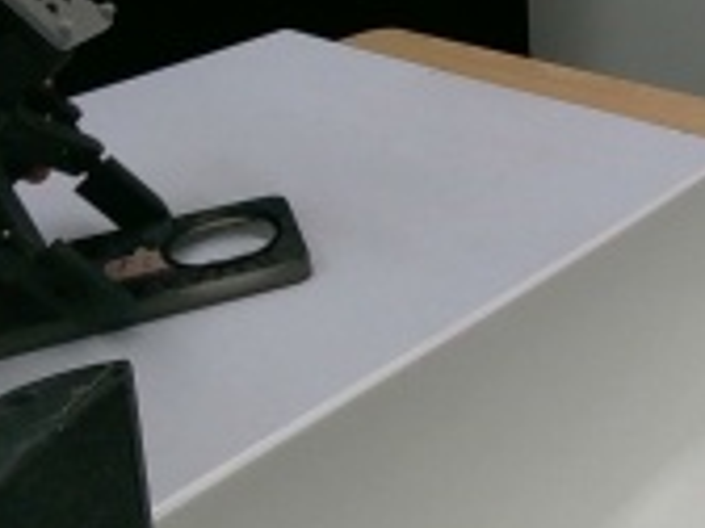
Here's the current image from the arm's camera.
From the camera's point of view, is point (x=526, y=358) more than 370 millimetres away?
nope
distance from camera to point (x=425, y=161)?
507 millimetres
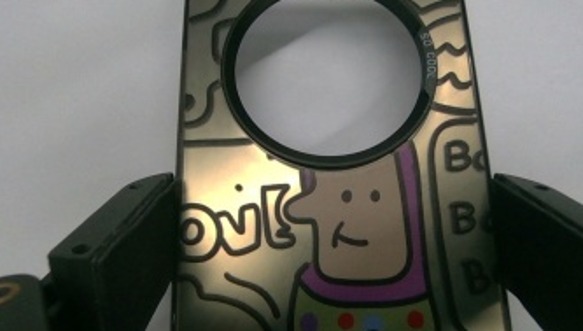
From the camera's point of view, is point (x=63, y=55) more than 240 millimetres away?
nope
distance from camera to point (x=263, y=28)?
123 millimetres
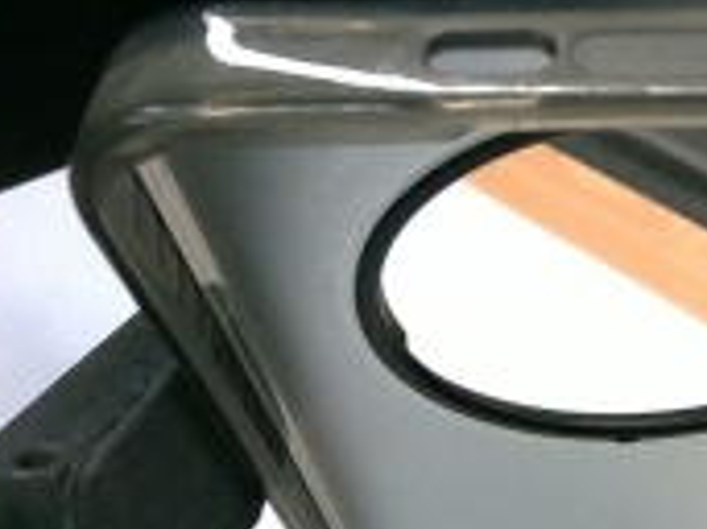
From the camera's point of view, is point (x=35, y=266) more than 1000 millimetres away?
nope
distance from camera to point (x=303, y=357)?
75 millimetres
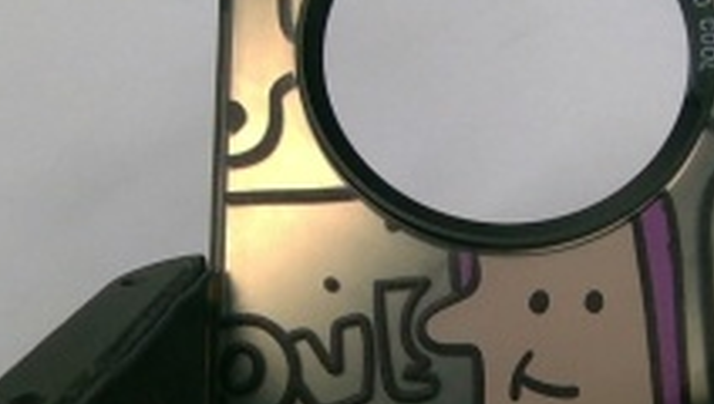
From the camera's point of view, is point (x=106, y=8) more than 420 millimetres away?
nope
distance from camera to point (x=348, y=351)?
86 millimetres
